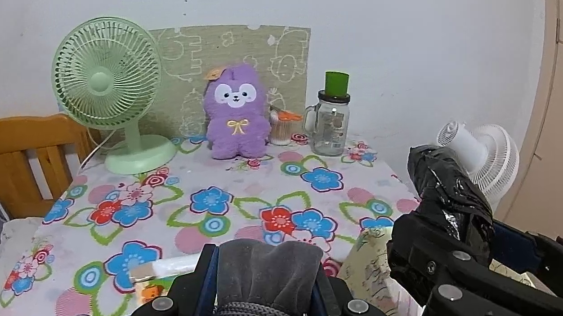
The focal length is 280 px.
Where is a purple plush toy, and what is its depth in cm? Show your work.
Location: (237, 112)
Edge pixels: (205, 113), (267, 109)
Span in pixels = sqrt((267 - 205)^2 + (113 - 109)^2) = 62 px
Real span: about 13.7 cm
Distance from the camera = focal length * real span / span in pixels = 280 * 13.7 / 62 = 61.9 cm
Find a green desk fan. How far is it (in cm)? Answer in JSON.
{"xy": [110, 96], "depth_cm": 41.7}
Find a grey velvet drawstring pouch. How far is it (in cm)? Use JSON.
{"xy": [261, 303], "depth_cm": 8.9}
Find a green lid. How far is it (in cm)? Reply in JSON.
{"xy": [337, 85], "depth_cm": 54.7}
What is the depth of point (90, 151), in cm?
65.0
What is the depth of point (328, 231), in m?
0.406
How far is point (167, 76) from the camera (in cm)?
62.6
